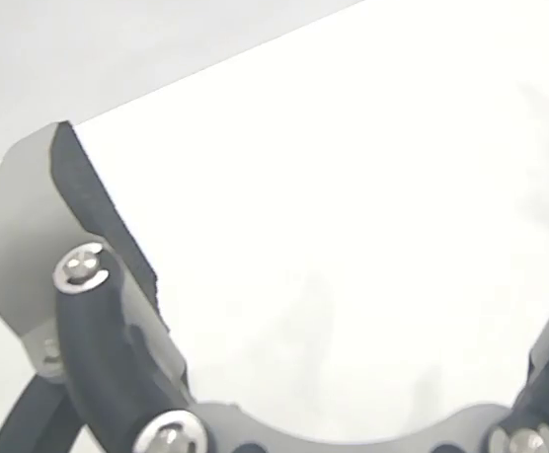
In terms of depth, which comes first from the camera: pixel [384, 282] or pixel [379, 145]? pixel [384, 282]
What's the distance to pixel [322, 363] from the camera position in inches? 9.4 inches
depth from camera for pixel [539, 316]
(in inches) 10.4 inches
